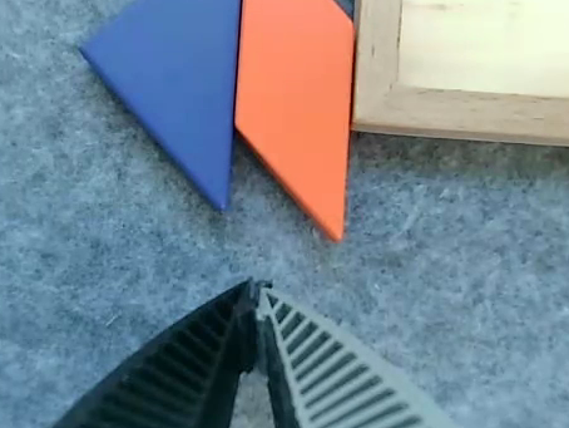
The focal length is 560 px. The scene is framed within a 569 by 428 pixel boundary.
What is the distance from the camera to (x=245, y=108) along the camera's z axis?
0.121m

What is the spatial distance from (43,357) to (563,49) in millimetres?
137

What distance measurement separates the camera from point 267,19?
12.2 centimetres

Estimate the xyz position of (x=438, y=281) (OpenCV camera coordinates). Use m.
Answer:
(0.036, 0.016, 0.132)

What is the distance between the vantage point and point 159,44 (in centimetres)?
11.9

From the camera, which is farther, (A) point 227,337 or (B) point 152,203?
(B) point 152,203

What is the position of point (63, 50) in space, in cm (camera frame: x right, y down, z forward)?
(-5.0, -3.7, 12.7)

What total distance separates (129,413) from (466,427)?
0.081 meters

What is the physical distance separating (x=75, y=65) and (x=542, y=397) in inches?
5.16

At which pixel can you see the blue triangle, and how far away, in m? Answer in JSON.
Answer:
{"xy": [183, 64], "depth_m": 0.120}

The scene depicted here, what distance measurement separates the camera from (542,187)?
0.135 m

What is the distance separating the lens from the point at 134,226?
0.416ft

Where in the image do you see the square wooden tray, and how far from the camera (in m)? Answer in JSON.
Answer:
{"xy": [471, 114], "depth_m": 0.125}

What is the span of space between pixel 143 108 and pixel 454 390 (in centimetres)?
9.4

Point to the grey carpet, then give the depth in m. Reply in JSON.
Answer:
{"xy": [535, 289], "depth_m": 0.134}

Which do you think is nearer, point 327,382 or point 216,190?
point 327,382

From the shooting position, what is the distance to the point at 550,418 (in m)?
0.133

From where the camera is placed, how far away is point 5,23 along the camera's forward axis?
127 millimetres

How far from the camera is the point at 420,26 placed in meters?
0.131
